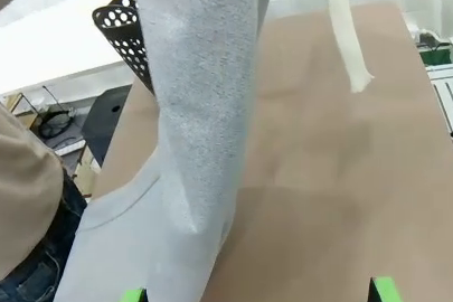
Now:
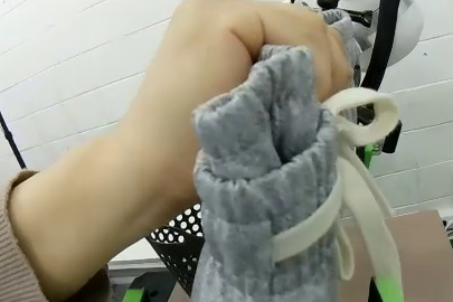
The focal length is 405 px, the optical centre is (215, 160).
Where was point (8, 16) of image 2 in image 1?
out of view
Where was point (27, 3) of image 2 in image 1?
out of view
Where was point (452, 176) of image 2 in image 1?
out of view
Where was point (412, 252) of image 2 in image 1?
[370, 36]
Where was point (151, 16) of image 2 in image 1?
out of view
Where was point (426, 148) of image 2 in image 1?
out of view
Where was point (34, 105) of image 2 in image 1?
out of view
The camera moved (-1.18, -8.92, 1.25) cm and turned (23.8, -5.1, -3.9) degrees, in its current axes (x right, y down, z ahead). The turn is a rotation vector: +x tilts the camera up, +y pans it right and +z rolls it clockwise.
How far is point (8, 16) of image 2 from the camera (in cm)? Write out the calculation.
Same point in image 1: out of view, so can't triangulate
Estimated depth ≈ 183.8 cm
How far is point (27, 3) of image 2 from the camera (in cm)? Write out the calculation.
Same point in image 1: out of view, so can't triangulate
Estimated depth ≈ 178.8 cm
